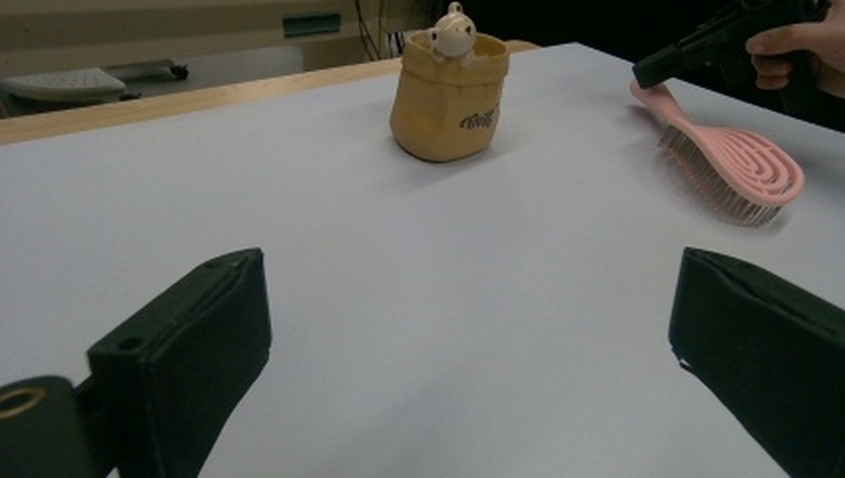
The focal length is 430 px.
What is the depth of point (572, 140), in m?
0.387
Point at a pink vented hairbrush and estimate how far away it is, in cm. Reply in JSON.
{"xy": [744, 174], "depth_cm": 30.2}
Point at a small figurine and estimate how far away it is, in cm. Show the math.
Location: (449, 34)
Edges: (429, 33), (475, 33)
Apparent span = 475 - 429 = 46 px
True span ≈ 2.8 cm
Distance = focal length * true span / apparent span = 430 * 2.8 / 46 = 26.2 cm
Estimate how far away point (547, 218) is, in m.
0.289
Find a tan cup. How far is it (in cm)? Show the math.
Location: (445, 114)
Edges: (398, 87), (500, 105)
Apparent span = sqrt((500 - 398)^2 + (105 - 87)^2) = 104 px
True span ≈ 7.7 cm
Distance = focal length * true span / apparent span = 430 * 7.7 / 104 = 31.8 cm
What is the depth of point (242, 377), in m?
0.076
